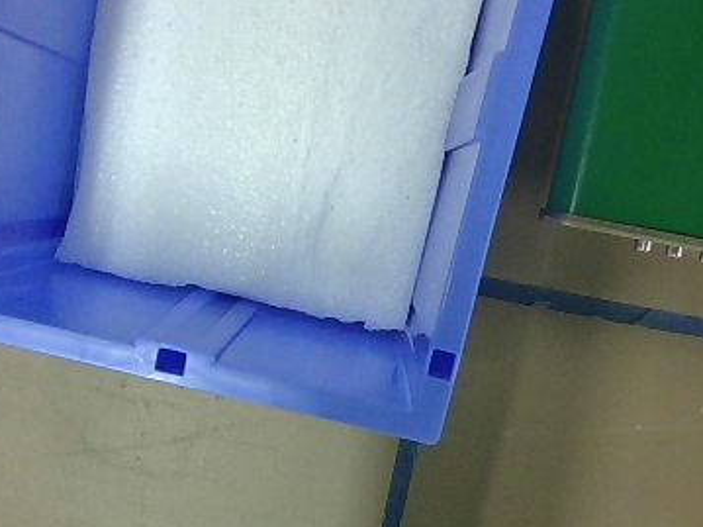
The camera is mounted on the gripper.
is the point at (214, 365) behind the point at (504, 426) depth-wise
No.
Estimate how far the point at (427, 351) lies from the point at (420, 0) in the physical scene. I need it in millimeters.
~168 mm.
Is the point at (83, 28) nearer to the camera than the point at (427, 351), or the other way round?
The point at (427, 351).
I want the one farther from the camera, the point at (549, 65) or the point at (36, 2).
The point at (549, 65).
